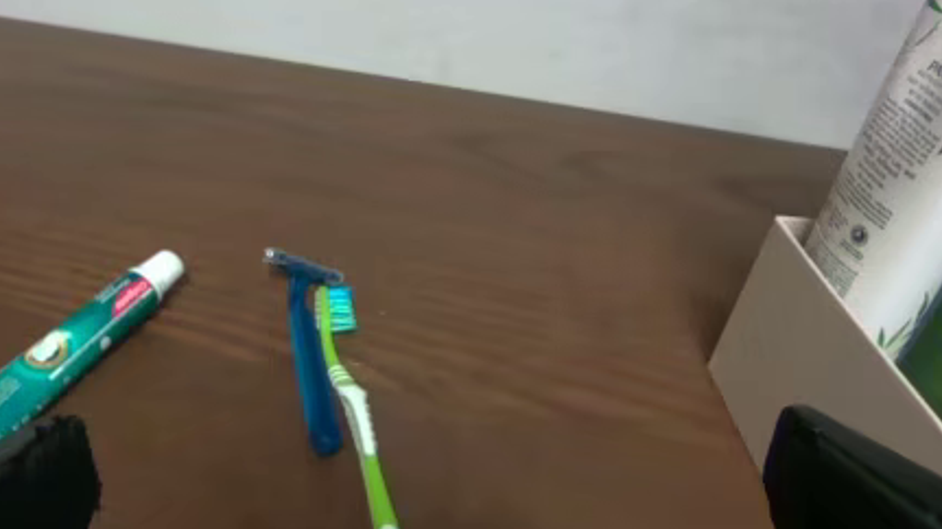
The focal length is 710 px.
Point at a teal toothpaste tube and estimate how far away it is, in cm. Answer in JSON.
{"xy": [18, 392], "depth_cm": 28.3}
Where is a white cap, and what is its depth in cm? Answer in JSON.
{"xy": [162, 267], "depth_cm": 34.7}
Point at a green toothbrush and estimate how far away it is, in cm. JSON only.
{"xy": [333, 296], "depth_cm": 35.8}
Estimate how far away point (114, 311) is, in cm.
32.1
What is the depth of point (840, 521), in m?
0.08
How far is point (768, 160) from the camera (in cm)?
56.7
